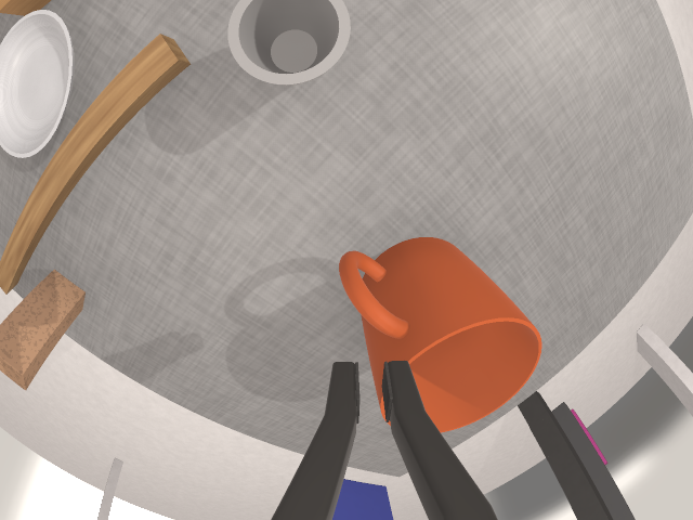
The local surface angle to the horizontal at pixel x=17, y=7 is 90°.
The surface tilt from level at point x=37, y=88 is 0°.
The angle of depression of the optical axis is 61°.
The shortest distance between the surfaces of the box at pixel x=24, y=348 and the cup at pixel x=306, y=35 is 22.5 centimeters.
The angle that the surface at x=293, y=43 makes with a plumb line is 90°.
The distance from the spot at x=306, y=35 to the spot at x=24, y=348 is 27.4 centimeters.
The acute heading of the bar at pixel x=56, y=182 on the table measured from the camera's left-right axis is 30°.
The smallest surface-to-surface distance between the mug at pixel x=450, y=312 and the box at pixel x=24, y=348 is 22.0 centimeters.
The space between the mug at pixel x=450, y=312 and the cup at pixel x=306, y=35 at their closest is 8.8 centimeters.
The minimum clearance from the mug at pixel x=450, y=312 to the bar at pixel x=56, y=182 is 14.2 centimeters.
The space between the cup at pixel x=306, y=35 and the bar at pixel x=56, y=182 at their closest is 4.2 centimeters.
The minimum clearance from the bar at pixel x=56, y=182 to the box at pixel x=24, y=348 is 2.7 centimeters.
